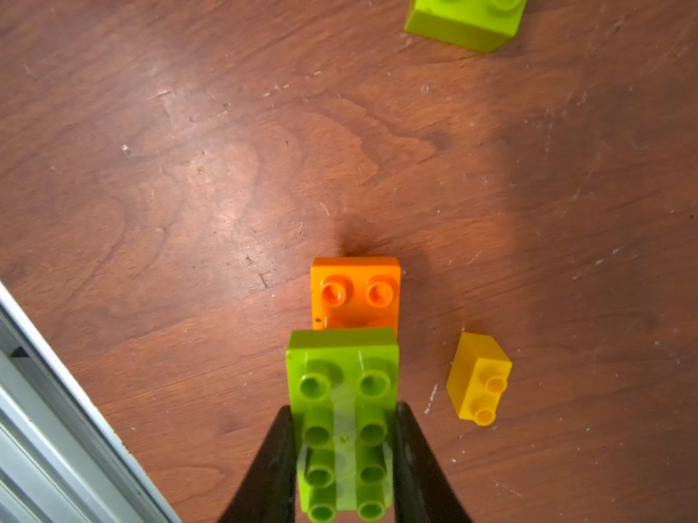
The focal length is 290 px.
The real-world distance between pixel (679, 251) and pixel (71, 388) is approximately 12.9 in.
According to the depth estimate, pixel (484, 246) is 5.1 in from the camera.
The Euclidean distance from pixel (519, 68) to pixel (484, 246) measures 2.5 in.
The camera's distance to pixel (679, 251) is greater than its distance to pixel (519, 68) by 0.9 in.
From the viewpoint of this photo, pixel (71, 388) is 7.0 in away.
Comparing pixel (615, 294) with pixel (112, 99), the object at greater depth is pixel (615, 294).
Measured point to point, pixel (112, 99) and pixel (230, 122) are 1.8 in apart.
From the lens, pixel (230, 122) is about 4.5 in away.
